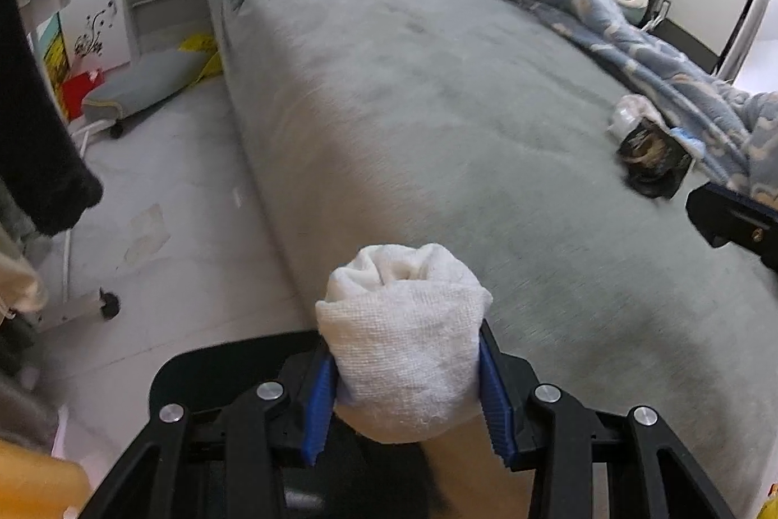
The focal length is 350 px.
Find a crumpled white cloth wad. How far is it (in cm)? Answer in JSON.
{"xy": [403, 334], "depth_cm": 9.6}
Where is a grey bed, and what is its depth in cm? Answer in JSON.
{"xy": [438, 120], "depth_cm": 26.4}
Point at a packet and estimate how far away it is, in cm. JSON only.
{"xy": [654, 152], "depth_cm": 25.2}
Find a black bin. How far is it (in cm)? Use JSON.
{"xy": [318, 501], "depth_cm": 37.9}
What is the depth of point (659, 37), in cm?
138.4
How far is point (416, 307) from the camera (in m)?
0.099
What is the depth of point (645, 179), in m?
0.256
